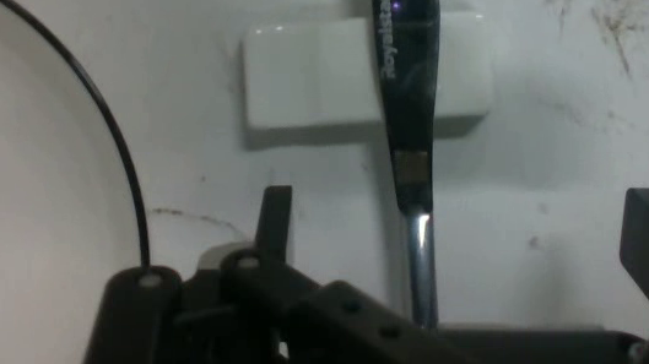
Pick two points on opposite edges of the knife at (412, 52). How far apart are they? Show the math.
Physical span ≈ 1.7 cm
Edge pixels: (376, 55), (438, 51)
Apparent span = sqrt((438 - 376)^2 + (55 - 51)^2) = 62 px
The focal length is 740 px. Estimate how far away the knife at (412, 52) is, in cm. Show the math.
Depth = focal length * physical span / apparent span = 740 * 1.7 / 62 = 20.3 cm
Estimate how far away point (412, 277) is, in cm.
21.2
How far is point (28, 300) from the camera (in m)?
0.218
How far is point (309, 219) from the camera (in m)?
0.220
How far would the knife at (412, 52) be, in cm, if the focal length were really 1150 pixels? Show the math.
Depth = focal length * physical span / apparent span = 1150 * 1.7 / 62 = 31.5 cm
